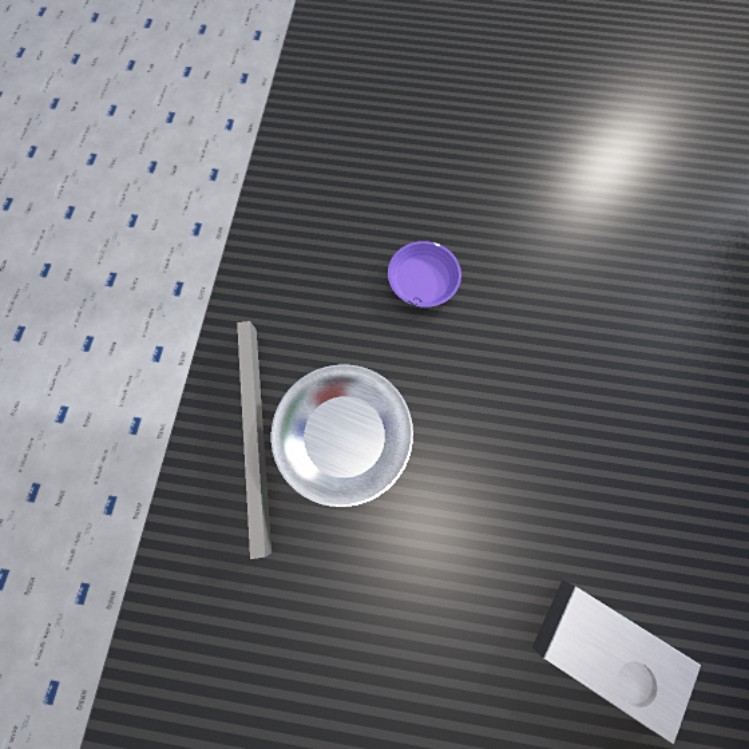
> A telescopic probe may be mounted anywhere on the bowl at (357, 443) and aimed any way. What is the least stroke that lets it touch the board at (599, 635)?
114 mm
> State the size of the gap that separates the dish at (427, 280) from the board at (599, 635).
187 mm
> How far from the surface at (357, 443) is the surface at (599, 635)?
169 mm
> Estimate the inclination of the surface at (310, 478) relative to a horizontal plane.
39°
